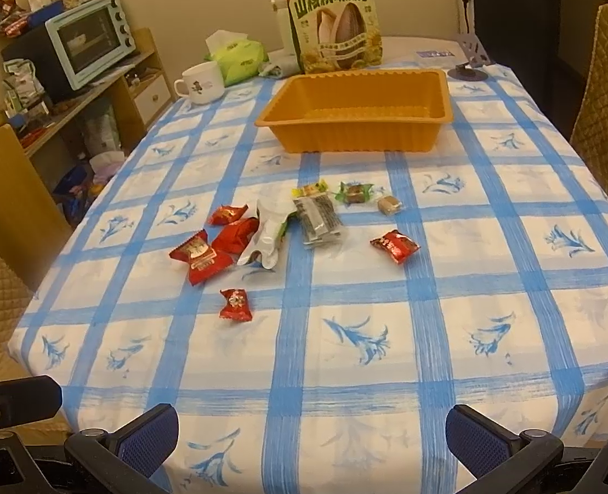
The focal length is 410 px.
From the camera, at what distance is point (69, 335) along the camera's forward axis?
16.82 inches

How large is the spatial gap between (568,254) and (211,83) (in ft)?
2.580

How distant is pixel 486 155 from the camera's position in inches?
21.02

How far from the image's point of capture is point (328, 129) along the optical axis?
56.0 centimetres

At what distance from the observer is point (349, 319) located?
36.8 cm

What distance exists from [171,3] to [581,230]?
1654 mm

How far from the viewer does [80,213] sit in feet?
3.759

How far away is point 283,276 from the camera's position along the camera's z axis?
0.426 meters

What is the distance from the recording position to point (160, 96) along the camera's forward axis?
5.259 feet

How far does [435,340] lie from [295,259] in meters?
0.174

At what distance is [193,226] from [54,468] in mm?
477

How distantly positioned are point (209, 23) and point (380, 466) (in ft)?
5.535

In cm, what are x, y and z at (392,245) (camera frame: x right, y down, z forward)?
(8.9, -0.2, 40.8)

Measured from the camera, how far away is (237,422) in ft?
1.015

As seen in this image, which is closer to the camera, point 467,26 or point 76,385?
point 76,385

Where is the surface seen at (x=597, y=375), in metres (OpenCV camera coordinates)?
(0.253, 0.100, 0.272)

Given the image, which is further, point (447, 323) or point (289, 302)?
point (289, 302)

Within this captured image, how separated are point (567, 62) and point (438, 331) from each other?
10.951 ft

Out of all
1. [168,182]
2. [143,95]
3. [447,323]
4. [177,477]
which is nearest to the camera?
[177,477]

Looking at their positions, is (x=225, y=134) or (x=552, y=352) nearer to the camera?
(x=552, y=352)

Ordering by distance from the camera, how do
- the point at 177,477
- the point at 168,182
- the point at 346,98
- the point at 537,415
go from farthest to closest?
the point at 346,98 → the point at 168,182 → the point at 177,477 → the point at 537,415

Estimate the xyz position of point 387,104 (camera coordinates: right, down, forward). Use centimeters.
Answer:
(14.4, -25.4, 68.5)

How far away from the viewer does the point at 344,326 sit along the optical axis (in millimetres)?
364
